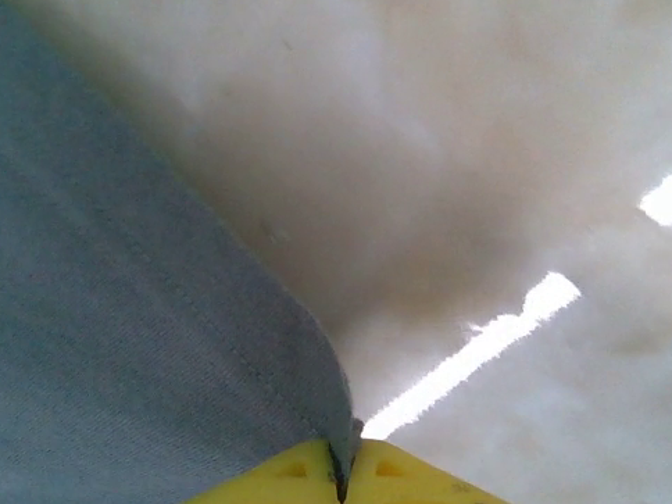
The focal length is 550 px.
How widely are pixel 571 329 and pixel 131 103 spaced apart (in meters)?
0.100

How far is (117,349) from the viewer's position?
0.124 metres

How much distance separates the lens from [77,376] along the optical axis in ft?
0.418

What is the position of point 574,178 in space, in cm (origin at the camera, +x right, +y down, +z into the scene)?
(4.5, -1.4, 10.2)

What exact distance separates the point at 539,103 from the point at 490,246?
0.092ft

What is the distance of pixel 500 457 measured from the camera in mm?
124

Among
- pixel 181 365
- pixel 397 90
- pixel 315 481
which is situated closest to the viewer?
pixel 315 481

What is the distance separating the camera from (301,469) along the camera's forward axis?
0.262 ft

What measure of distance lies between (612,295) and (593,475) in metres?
0.045

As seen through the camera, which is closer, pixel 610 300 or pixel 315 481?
pixel 315 481

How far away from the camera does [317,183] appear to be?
109 millimetres

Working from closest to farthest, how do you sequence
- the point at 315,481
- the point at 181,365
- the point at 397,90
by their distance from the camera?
the point at 315,481 → the point at 397,90 → the point at 181,365

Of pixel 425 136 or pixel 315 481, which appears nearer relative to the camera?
pixel 315 481

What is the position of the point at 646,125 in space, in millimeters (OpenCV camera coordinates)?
(56, -23, 97)

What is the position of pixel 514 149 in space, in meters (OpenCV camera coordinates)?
(0.033, -0.019, 0.102)

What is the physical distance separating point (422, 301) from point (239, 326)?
0.131 ft

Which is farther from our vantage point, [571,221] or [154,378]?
[154,378]

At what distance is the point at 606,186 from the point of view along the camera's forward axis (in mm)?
102

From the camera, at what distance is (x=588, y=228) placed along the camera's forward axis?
105mm

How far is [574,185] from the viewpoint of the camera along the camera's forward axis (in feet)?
0.336

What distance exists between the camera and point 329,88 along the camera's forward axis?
0.103m

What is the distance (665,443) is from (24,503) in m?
0.160
